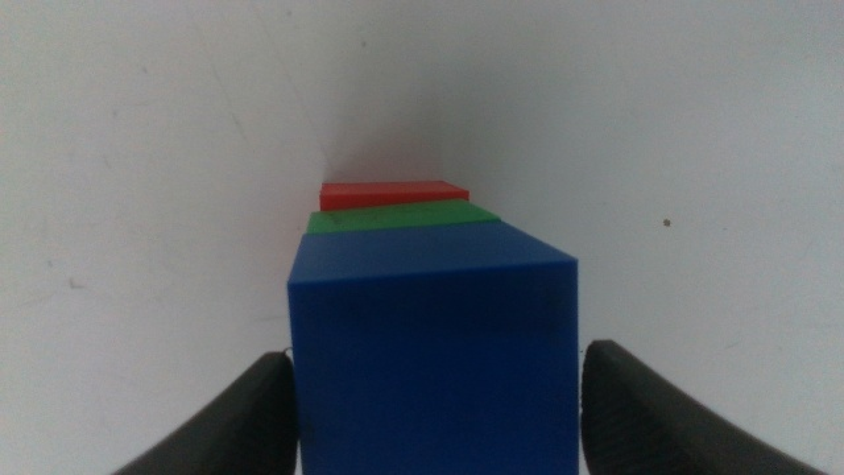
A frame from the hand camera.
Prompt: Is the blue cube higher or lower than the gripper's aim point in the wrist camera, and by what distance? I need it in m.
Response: 0.019 m up.

